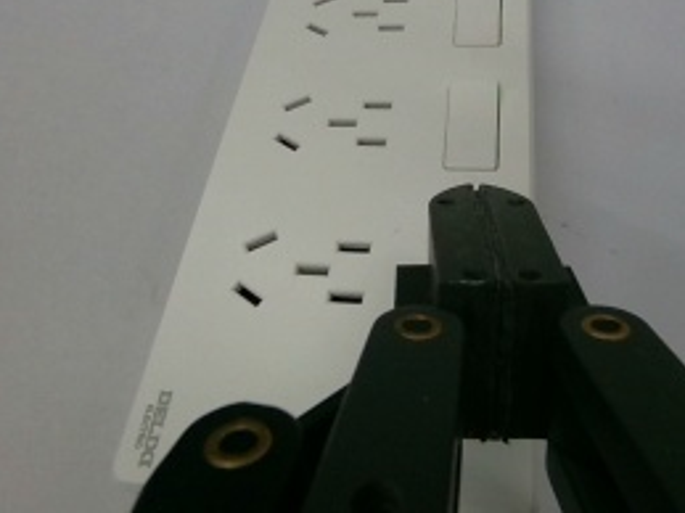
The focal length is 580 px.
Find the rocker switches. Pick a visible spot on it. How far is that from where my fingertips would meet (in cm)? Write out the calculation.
Where the fingertips would meet: pixel (470, 228), depth ≈ 11.2 cm
Rocker switches: pixel (469, 122), depth ≈ 15.3 cm
Forward = object depth − fingertip depth = 15.3 − 11.2 = 4.1 cm
Right of the fingertips ≈ 0.3 cm
Down from the fingertips ≈ -2.6 cm
Straight-line distance = √(forward² + right² + down²) = √(4.1² + 0.3² + (-2.6)²) = 4.9 cm
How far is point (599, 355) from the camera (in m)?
0.065
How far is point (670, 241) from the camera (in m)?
0.156
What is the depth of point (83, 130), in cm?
19.7
